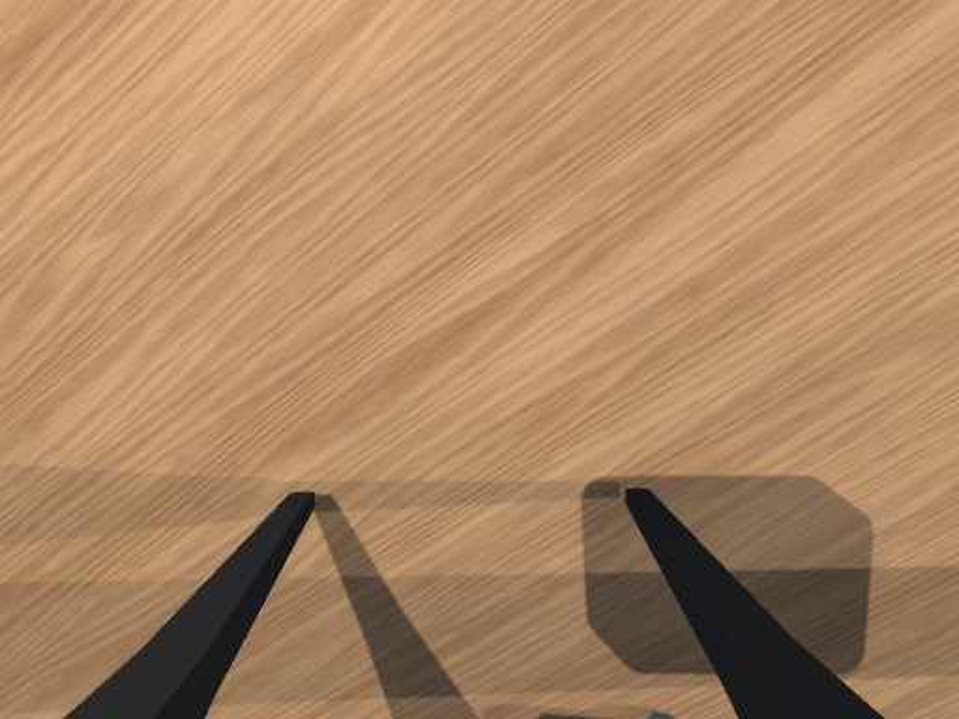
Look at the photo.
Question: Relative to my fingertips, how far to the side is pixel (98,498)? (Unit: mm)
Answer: left 129

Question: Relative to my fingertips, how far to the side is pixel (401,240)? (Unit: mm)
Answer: left 20

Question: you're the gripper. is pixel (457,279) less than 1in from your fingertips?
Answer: nope

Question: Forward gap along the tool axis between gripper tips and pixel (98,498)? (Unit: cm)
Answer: 1.1

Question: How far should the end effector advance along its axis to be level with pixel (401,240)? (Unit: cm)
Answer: 0.9

